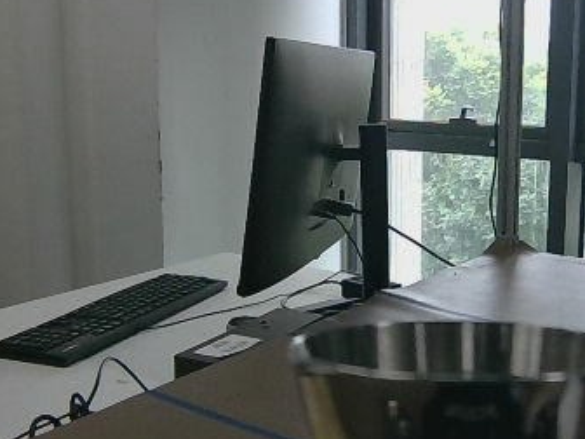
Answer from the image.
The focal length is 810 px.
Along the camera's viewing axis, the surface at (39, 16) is 8ft out.
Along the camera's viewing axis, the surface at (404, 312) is 3ft out.
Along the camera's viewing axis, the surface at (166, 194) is 8ft out.
